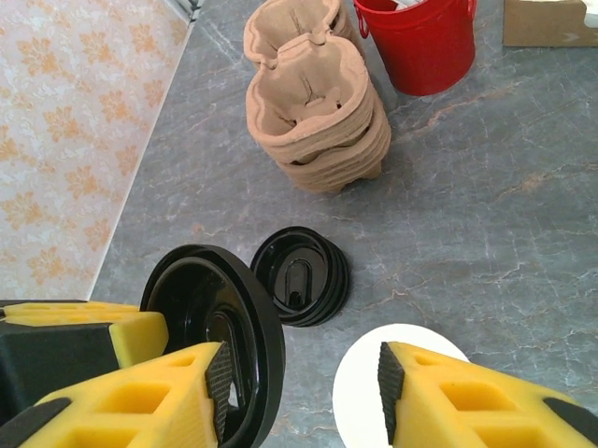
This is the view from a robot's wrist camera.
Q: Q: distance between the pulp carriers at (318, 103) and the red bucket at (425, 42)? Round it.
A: 11 cm.
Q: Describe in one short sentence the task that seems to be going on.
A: A robot gripper seems to be handling black plastic lids on a table.
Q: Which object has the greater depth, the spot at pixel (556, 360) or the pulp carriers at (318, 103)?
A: The pulp carriers at (318, 103).
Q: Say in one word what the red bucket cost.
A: Unknown
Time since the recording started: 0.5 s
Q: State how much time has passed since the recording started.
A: 0.5 seconds
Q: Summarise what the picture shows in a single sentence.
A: A yellow and black gripper is over a grey marbled surface with black lids, a white disc, stacked brown pulp cup carriers and a red bucket.
